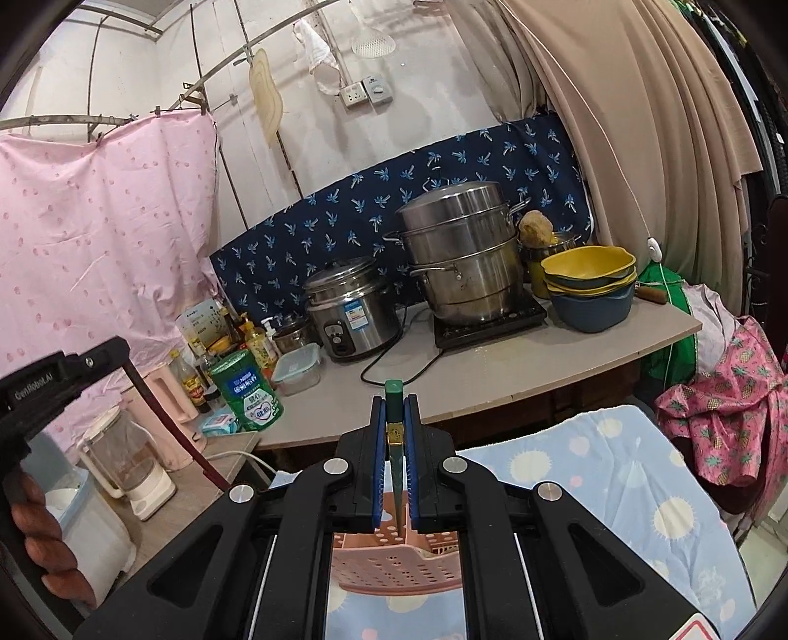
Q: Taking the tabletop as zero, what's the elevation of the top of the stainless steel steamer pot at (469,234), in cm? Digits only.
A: 28.2
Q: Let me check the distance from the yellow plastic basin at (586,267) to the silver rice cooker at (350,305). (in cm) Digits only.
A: 63.2
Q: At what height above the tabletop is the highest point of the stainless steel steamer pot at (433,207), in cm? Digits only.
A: 35.2
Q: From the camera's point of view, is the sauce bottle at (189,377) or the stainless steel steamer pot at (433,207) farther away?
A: sauce bottle
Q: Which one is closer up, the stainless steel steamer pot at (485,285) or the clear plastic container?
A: stainless steel steamer pot
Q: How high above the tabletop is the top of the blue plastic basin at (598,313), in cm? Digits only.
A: 9.3
